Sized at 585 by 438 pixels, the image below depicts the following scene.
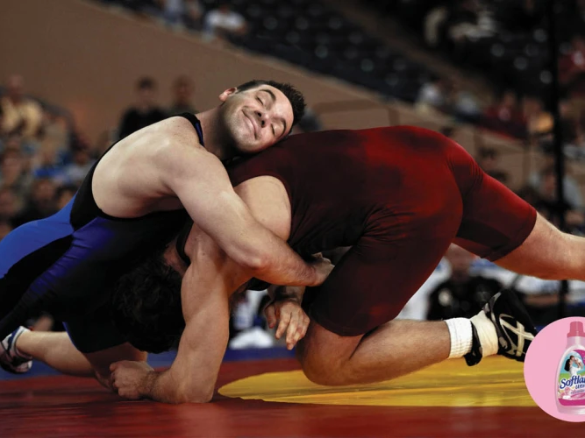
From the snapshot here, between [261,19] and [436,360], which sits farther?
[261,19]

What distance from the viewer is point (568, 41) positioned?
2159 cm

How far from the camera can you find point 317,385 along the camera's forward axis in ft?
19.3

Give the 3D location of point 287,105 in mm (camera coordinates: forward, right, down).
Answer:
(5461, -15, -328)

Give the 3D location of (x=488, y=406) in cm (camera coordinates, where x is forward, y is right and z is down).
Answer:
(440, 46, 44)

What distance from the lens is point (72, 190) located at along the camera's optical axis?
11.3 metres

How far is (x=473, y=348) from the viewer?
17.6ft

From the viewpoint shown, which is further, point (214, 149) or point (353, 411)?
point (214, 149)

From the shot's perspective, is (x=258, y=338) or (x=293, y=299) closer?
(x=293, y=299)

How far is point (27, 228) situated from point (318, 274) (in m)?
1.00

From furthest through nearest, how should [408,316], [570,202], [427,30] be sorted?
[427,30] > [570,202] > [408,316]

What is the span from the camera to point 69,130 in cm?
1735

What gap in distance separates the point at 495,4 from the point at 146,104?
10738 millimetres

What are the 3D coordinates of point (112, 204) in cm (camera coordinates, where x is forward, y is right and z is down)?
(528, -50, -4)

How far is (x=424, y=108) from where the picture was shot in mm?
19629

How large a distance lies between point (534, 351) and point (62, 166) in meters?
10.5

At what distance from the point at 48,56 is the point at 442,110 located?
4078 mm

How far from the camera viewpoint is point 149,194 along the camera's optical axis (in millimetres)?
5089

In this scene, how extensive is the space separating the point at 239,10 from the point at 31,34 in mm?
3190

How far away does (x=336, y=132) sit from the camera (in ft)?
17.3

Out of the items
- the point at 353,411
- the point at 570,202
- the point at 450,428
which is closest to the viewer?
the point at 450,428

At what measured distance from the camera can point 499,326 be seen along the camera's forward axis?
538 cm

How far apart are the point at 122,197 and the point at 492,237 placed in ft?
3.57
